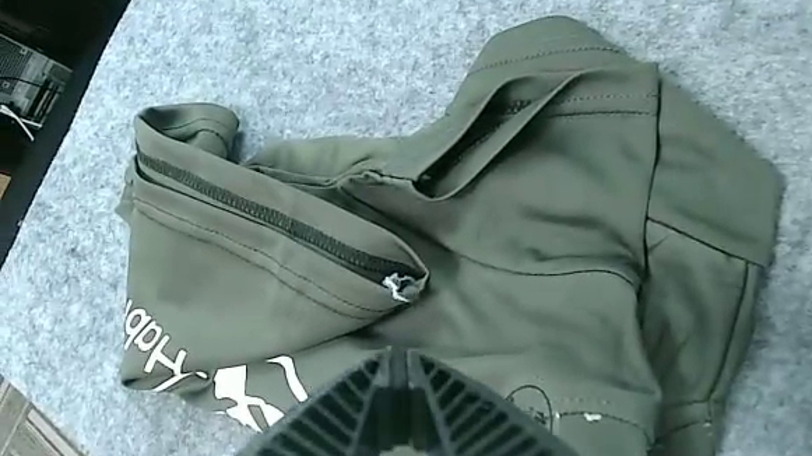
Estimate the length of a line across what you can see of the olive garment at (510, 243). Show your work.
True span ≈ 26.2 cm
Edges: (130, 169), (756, 291)
Span in the image = √((756 - 130)² + (291 - 169)²) = 638 px
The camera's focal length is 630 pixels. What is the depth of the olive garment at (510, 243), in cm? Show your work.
Depth = focal length · true span / span in the image = 630 · 26.2 / 638 = 25.9 cm
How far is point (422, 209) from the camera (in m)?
0.257
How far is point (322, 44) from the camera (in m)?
0.309
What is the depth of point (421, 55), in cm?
28.6
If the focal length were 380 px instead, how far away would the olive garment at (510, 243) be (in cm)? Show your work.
Depth = focal length · true span / span in the image = 380 · 26.2 / 638 = 15.6 cm
